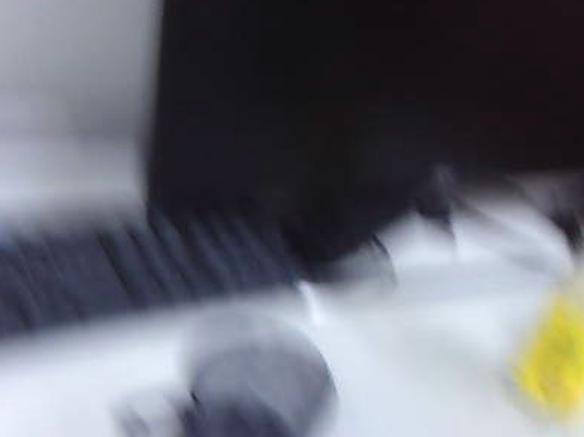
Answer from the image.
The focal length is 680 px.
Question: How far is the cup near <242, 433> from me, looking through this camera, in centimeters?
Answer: 30.8 cm

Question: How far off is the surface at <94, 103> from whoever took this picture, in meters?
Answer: 0.549 m

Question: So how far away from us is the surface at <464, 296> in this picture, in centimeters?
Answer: 61.5 cm

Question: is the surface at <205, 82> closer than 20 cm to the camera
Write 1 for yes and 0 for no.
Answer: 0

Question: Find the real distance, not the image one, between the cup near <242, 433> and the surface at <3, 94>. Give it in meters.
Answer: 0.338 m

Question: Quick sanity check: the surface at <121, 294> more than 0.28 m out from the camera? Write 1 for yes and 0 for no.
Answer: 1

